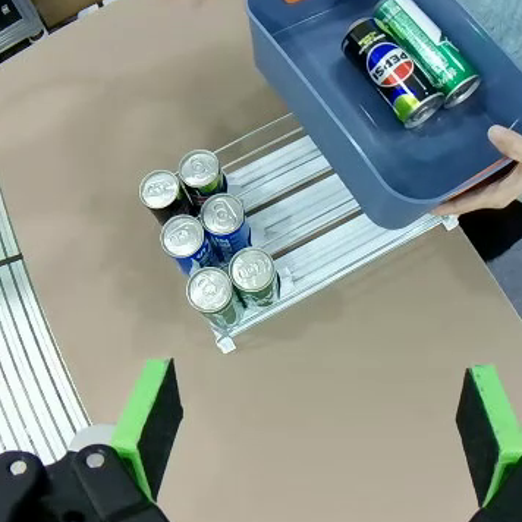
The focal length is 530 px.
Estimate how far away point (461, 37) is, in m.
0.512
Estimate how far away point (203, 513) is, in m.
0.625
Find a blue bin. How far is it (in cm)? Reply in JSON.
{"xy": [393, 157], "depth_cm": 52.3}
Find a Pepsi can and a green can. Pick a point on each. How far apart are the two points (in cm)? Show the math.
Pepsi can: at (414, 98), depth ≈ 48.8 cm
Green can: at (396, 13), depth ≈ 51.2 cm
Offset in the image plane ≈ 9.9 cm
Depth offset = 51.2 − 48.8 = 2.4 cm
Total distance = √(offset in the image plane² + depth offset²) = √(9.9² + 2.4²) = 10.2 cm
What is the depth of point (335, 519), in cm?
62.5
